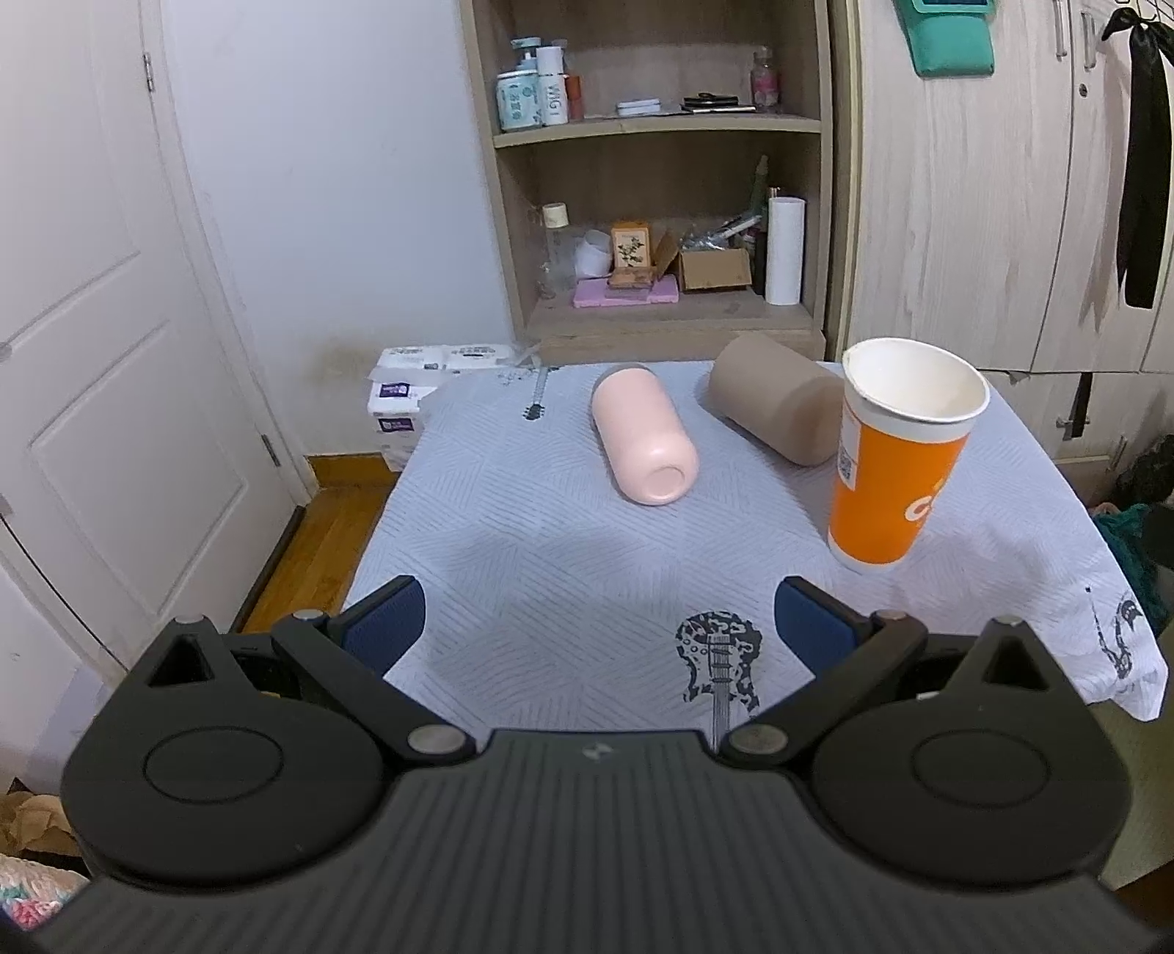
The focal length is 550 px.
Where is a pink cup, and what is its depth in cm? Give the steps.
Location: (643, 445)
Edges: (605, 456), (680, 418)
Size in the image = sqrt((680 - 605)^2 + (456 - 418)^2) = 84 px
True size: about 6.0 cm
Depth = focal length * true size / size in the image = 550 * 6.0 / 84 = 39.3 cm
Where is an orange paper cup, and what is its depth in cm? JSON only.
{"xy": [892, 456], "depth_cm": 25.7}
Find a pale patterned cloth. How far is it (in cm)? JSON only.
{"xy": [588, 558], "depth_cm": 36.4}
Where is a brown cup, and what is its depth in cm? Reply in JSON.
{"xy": [778, 412], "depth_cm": 39.1}
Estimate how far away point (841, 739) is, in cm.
5.6
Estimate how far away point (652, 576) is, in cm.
34.7
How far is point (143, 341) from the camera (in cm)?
89.9
